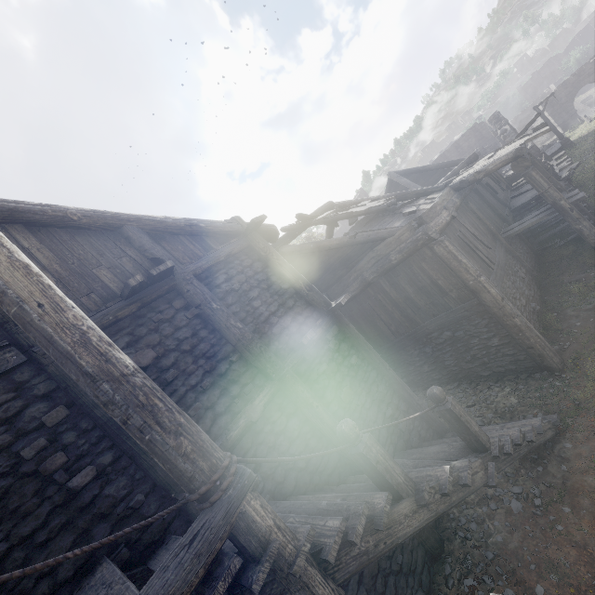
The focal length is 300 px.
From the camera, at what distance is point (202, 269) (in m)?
6.37

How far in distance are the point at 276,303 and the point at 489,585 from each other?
252 inches

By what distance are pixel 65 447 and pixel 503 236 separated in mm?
14564

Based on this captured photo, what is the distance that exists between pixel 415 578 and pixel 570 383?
5.79 m

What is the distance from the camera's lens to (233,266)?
6.98 m

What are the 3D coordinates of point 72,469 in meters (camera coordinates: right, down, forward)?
(-2.90, 2.21, 3.84)

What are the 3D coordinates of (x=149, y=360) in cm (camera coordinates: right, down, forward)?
(-246, 104, 494)

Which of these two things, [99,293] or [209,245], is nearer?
[99,293]

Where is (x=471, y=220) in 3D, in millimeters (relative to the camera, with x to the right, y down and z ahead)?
(6619, -2912, 11297)

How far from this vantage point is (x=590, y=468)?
18.4ft

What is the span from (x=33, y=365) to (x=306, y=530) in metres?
4.19

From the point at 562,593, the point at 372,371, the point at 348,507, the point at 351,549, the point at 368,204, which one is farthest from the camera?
the point at 368,204

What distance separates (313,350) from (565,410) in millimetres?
5925

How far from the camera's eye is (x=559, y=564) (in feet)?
15.7

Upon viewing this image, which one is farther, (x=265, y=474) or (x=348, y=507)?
(x=265, y=474)

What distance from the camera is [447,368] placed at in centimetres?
986

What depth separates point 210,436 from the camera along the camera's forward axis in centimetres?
486

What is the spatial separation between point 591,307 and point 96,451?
12.7m

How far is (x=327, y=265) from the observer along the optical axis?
11.1 meters

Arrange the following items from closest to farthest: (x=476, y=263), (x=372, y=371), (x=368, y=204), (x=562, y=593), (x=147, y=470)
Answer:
(x=147, y=470) → (x=562, y=593) → (x=372, y=371) → (x=476, y=263) → (x=368, y=204)

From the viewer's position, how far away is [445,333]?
930cm

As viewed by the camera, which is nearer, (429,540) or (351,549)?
(351,549)

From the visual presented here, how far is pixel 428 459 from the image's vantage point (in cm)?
584
